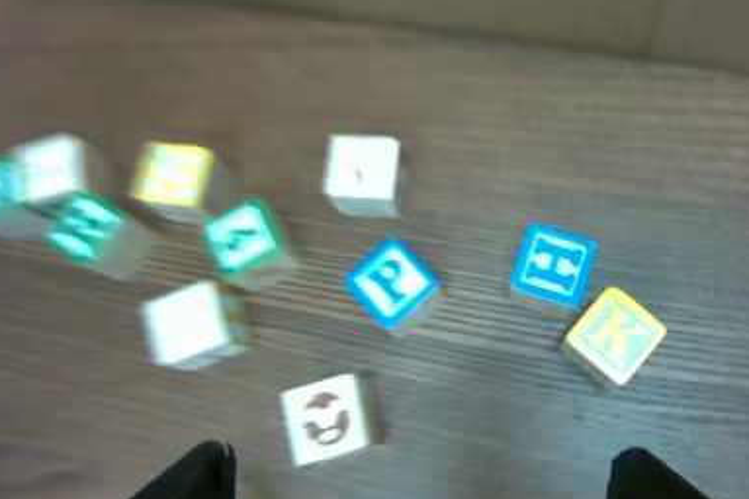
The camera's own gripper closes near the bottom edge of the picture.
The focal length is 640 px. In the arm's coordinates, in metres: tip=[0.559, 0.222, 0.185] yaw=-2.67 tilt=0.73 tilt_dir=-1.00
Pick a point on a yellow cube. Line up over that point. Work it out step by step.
Yellow cube: pixel (615, 335)
Where the gripper would land: (480, 452)
Offset right in the picture ≈ 0.055 m
Offset up in the picture ≈ 0.046 m
Picture right, in the arm's axes = (cos(yaw), sin(yaw)) = (cos(-2.67), sin(-2.67)) = (-0.891, -0.454)
Picture up, in the arm's axes = (-sin(yaw), cos(yaw)) = (0.454, -0.891)
Move = offset right × picture right + offset up × picture up = 0.055 × (-0.891, -0.454) + 0.046 × (0.454, -0.891) = (-0.028, -0.066) m
Goal = tip + move = (0.559, 0.222) + (-0.028, -0.066) = (0.531, 0.156) m
Distance to move = √((-0.028)² + (-0.066)²) = 0.072 m
Lined up before the move (within 0.02 m)? 0.072 ≥ 0.02, so no
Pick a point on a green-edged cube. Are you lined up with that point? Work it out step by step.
Green-edged cube: pixel (245, 235)
Where the gripper would land: (480, 452)
Offset right in the picture ≈ -0.103 m
Offset up in the picture ≈ 0.092 m
Picture right, in the arm's axes = (cos(yaw), sin(yaw)) = (cos(-2.67), sin(-2.67)) = (-0.891, -0.454)
Picture up, in the arm's axes = (-sin(yaw), cos(yaw)) = (0.454, -0.891)
Move = offset right × picture right + offset up × picture up = -0.103 × (-0.891, -0.454) + 0.092 × (0.454, -0.891) = (0.134, -0.035) m
Goal = tip + move = (0.559, 0.222) + (0.134, -0.035) = (0.693, 0.187) m
Distance to move = √(0.134² + (-0.035)²) = 0.138 m
Lined up (within 0.02 m)? 0.138 ≥ 0.02, so no
